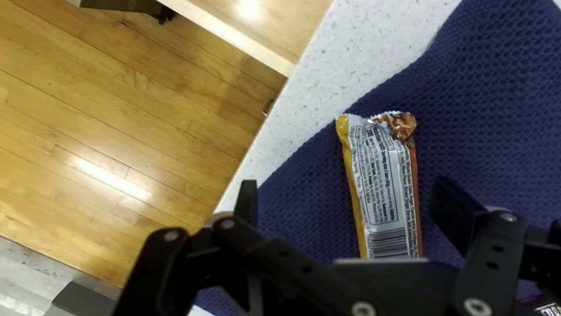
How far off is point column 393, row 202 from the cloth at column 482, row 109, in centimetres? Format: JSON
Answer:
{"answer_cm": 8.3}
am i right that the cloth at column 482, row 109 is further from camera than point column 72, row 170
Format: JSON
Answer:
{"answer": false}
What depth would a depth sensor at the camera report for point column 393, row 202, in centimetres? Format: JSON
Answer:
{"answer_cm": 20.3}
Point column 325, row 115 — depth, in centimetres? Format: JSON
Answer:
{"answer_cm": 21.7}
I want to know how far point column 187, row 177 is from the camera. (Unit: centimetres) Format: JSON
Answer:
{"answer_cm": 120.6}
